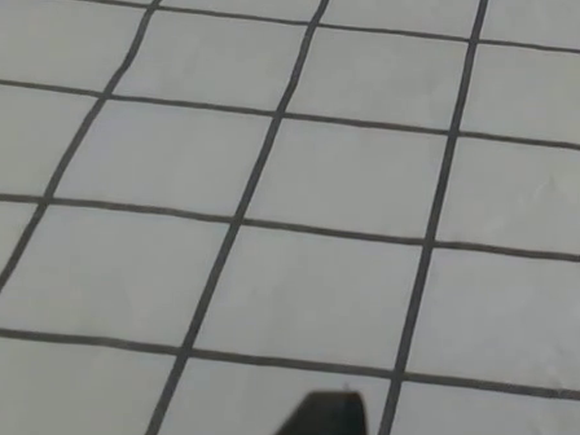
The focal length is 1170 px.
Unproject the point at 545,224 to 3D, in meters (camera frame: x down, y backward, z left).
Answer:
(0.002, -0.270, -0.060)

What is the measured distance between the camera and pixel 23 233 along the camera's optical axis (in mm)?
278

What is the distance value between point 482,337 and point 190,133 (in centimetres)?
9.5

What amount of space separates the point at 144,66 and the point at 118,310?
0.277ft

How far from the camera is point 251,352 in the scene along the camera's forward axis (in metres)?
0.25

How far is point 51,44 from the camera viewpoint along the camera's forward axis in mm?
328

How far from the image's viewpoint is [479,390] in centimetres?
23.8

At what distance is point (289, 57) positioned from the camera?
1.049ft

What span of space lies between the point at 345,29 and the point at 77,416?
13.8 centimetres

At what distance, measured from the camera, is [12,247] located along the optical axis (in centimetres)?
27.6

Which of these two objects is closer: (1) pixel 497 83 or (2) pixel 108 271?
(2) pixel 108 271

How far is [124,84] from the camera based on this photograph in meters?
0.32

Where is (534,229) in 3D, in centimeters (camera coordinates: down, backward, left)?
(0.3, -26.9, -5.6)

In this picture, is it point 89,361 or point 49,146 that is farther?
point 49,146

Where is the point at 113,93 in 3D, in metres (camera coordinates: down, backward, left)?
(-0.032, -0.313, 0.045)

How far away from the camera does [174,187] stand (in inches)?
11.26

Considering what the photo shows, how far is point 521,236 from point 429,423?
5.6 cm

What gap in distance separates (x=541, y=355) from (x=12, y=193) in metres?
0.13

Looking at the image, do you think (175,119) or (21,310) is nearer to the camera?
(21,310)

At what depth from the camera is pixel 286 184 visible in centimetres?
28.4

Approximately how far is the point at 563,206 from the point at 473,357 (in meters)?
0.05
